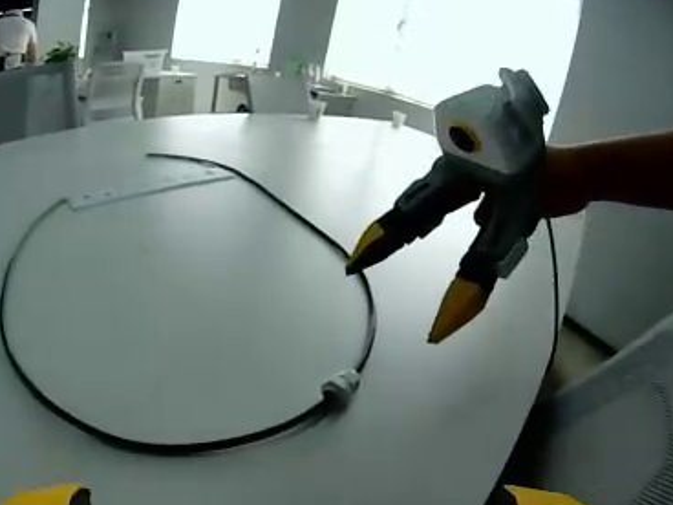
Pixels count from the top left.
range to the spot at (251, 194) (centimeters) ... 61
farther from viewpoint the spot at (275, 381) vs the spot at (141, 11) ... spot at (141, 11)
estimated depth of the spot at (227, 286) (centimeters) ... 37
